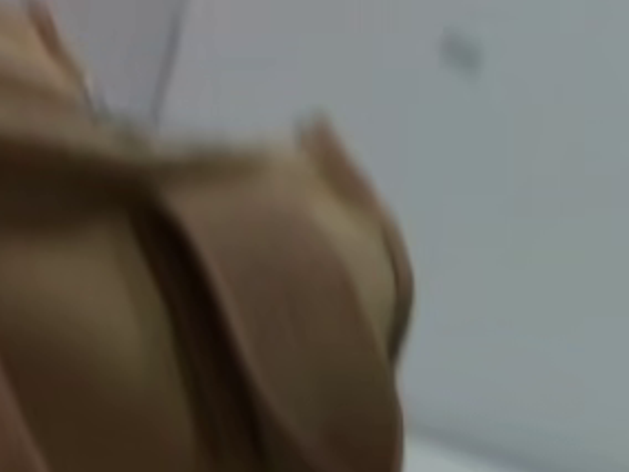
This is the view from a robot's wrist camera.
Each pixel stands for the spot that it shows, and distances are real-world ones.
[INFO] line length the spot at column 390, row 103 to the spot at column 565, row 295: 192 millimetres
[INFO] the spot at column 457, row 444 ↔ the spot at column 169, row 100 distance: 335 millimetres
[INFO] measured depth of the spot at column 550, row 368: 994 millimetres
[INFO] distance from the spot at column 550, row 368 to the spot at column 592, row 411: 45 millimetres
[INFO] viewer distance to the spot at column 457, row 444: 1015 millimetres
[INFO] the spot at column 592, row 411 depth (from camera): 991 millimetres
